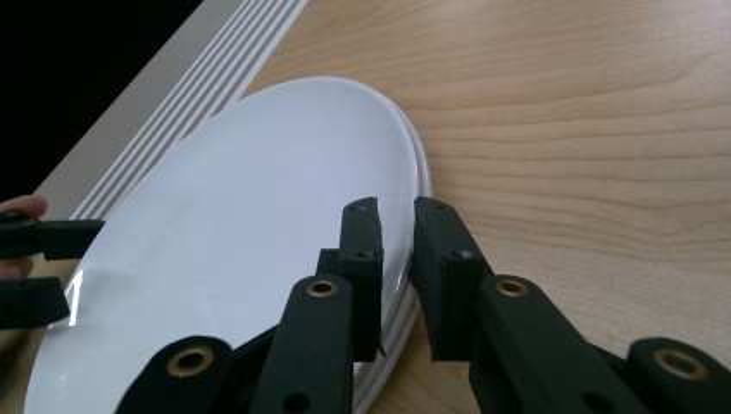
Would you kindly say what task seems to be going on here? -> Gripping or lifting stacked plates
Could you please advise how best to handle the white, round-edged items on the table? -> Hold the rim gently and keep level
How far is the spot at pixel (671,145) from where the picture was taken? [inches] -> 4.8
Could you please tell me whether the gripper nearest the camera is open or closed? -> Slightly open
Hey, which is nearer the camera, the spot at pixel (485,266) or the spot at pixel (156,102)? -> spot at pixel (485,266)
What distance separates the plate at (214,240) from the camera? [inches] -> 8.2
